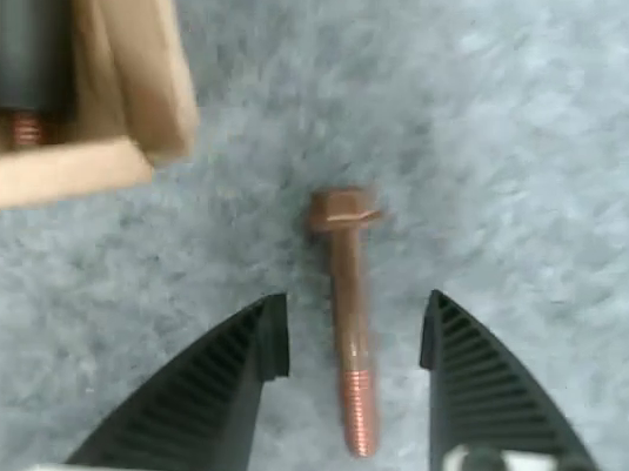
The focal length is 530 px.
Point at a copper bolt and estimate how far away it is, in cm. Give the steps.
Pixel: (340, 210)
Opposite edges: (345, 188), (345, 425)
Span in pixels = 425 - 188 = 237 px
Actual span ~ 6.8 cm
Depth = focal length * actual span / span in pixels = 530 * 6.8 / 237 = 15.2 cm
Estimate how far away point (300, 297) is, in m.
0.148
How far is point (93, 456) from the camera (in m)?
0.081
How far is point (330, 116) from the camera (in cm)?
14.8
